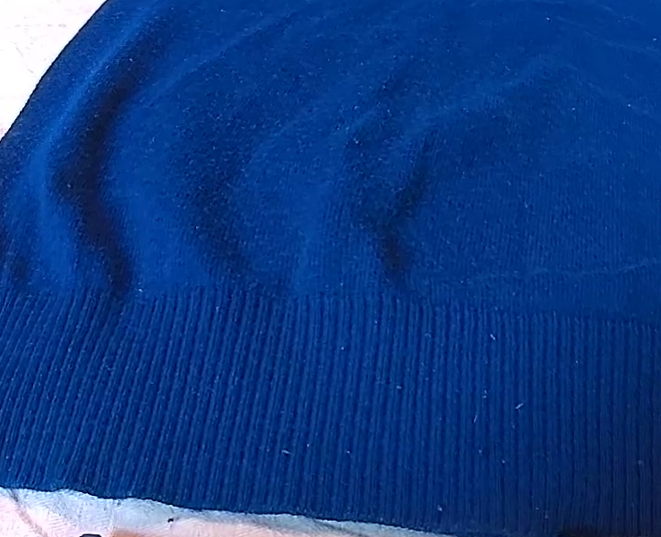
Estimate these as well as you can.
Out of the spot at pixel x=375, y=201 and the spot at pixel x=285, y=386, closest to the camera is the spot at pixel x=285, y=386.
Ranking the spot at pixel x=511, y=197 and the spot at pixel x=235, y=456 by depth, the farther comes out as the spot at pixel x=511, y=197.
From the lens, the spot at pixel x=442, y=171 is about 9.0 in away.
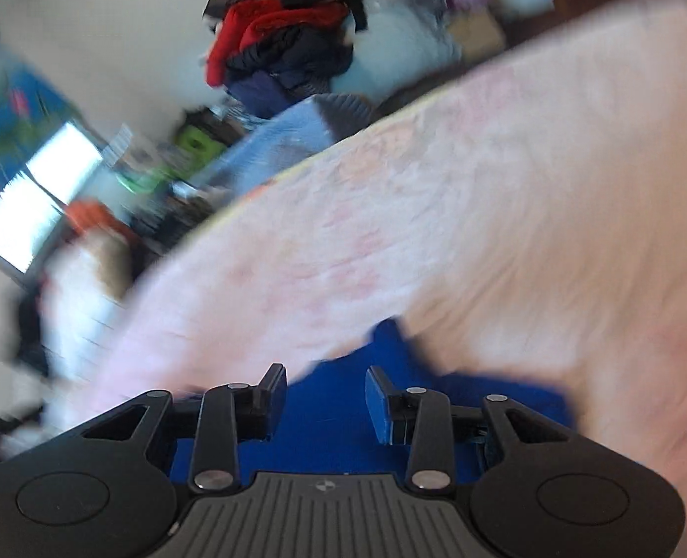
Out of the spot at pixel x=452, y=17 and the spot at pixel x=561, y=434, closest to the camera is the spot at pixel x=561, y=434.
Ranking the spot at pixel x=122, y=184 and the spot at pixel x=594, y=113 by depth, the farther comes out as the spot at pixel x=122, y=184.
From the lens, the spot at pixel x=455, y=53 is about 51.0 in away.
